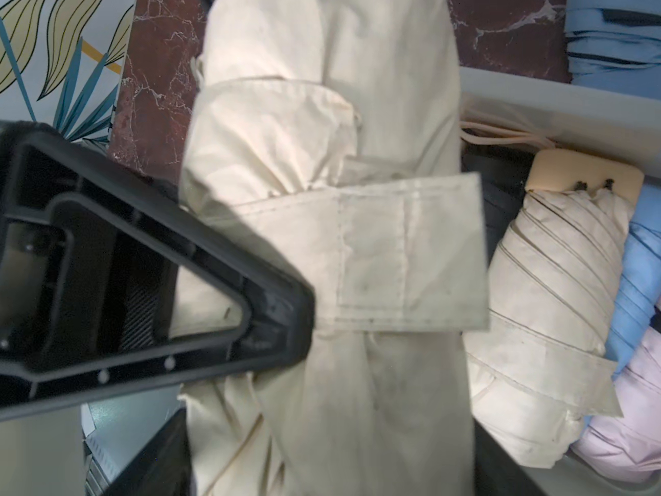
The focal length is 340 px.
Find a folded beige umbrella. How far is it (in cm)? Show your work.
Pixel: (340, 138)
Endpoints: (219, 232), (484, 232)
Apparent span = 484 - 219 = 265 px
Real span ~ 5.9 cm
Distance from the camera = focal length * real span / apparent span = 340 * 5.9 / 265 = 7.6 cm
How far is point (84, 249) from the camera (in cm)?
9.1
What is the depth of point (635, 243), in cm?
19.5
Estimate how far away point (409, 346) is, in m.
0.070
